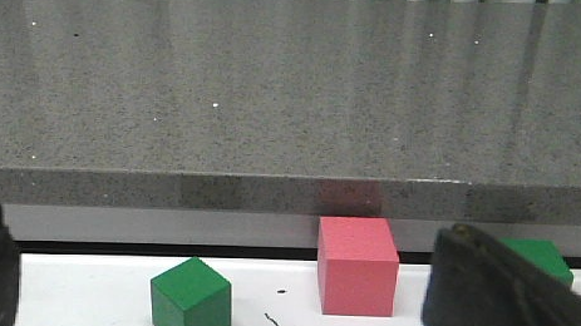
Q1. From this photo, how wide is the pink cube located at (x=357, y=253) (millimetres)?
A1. About 67 mm across.

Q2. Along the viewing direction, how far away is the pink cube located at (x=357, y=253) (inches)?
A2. 20.1 in, roughly.

